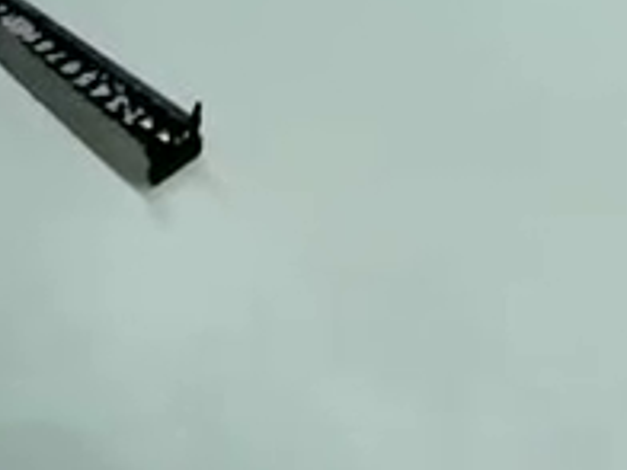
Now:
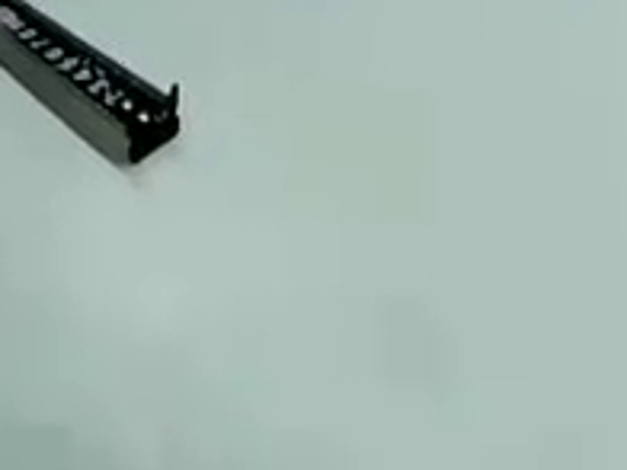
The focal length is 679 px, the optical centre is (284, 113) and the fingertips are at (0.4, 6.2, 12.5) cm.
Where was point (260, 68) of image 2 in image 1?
[286, 82]
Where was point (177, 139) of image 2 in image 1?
[198, 160]
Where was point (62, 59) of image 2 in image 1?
[79, 73]
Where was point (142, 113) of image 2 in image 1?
[162, 132]
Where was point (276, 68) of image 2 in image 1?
[303, 82]
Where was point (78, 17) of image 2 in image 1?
[97, 28]
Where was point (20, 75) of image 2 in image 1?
[36, 88]
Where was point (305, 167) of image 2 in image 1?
[333, 188]
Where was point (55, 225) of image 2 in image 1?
[69, 240]
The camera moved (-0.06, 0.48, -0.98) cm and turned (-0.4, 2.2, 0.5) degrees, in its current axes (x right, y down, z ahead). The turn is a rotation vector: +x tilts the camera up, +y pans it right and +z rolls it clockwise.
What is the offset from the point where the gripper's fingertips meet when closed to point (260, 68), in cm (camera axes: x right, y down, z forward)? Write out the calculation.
Same point in image 1: (286, 82)
Lens distortion: small
Without the rotation = (286, 82) rotated by (0.4, -2.2, -0.5) degrees = (260, 77)
Shift in y = 77 − 68 = 9 px, too small to triangulate
Estimated depth ≈ 28.5 cm
Right of the camera = (x − centre x) × depth / focal length = (260 − 284) × 28.5 / 679 = -1.0 cm
Down from the camera = (y − centre y) × depth / focal length = (68 − 113) × 28.5 / 679 = -1.9 cm
Offset = (right, down, depth) − fingertips = (-1.0, -1.9, 28.5) − (0.4, 6.2, 12.5) = (-1.4, -8.1, 16.0) cm
Between the fingers? no
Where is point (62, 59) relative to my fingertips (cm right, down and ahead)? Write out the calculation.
Same point in image 1: (79, 73)
Lens distortion: too large to triangulate
Estimated depth ≈ 26.3 cm
Right of the camera ≈ -9.0 cm
Down from the camera ≈ -2.2 cm
Offset = (right, down, depth) − fingertips = (-9.0, -2.2, 26.3) − (0.4, 6.2, 12.5) = (-9.4, -8.4, 13.8) cm
Between the fingers? no
